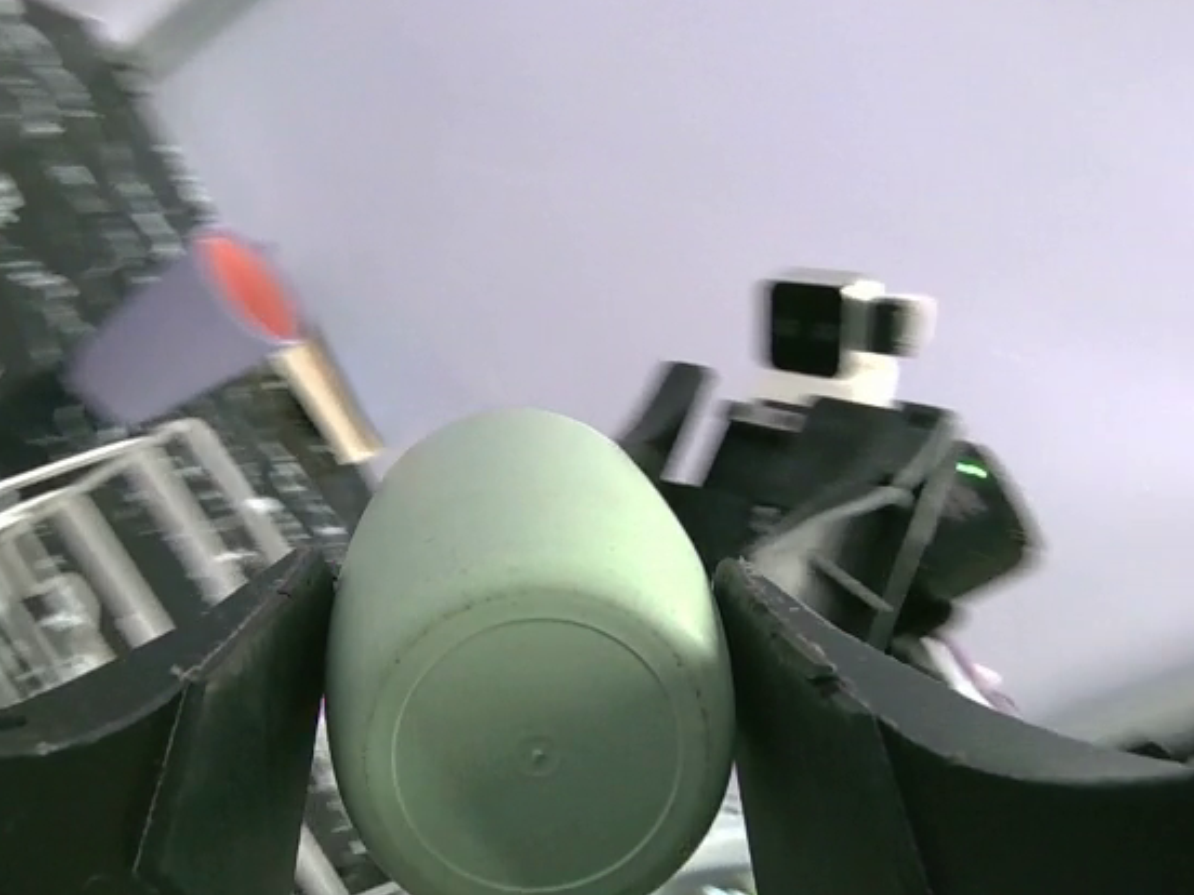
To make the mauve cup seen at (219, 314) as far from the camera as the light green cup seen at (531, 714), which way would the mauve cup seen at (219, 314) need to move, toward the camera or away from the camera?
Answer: Toward the camera
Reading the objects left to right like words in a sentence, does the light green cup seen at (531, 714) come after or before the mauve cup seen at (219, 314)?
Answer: After
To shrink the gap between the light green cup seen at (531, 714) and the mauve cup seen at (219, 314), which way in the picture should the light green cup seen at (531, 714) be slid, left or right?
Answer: Left
